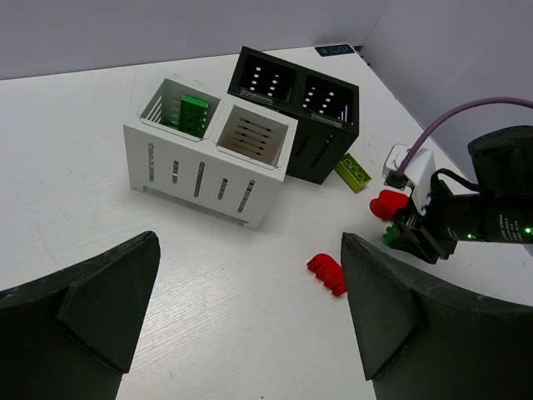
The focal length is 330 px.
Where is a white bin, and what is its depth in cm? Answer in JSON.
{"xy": [208, 171], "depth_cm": 39.0}
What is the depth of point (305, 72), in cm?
48.4
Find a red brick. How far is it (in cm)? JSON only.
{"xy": [326, 273], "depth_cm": 44.8}
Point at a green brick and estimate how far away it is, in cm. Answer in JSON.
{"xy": [193, 112], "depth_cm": 42.4}
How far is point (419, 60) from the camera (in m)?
0.734
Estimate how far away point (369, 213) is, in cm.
55.3
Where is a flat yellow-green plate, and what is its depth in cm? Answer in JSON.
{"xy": [353, 173], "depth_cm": 56.3}
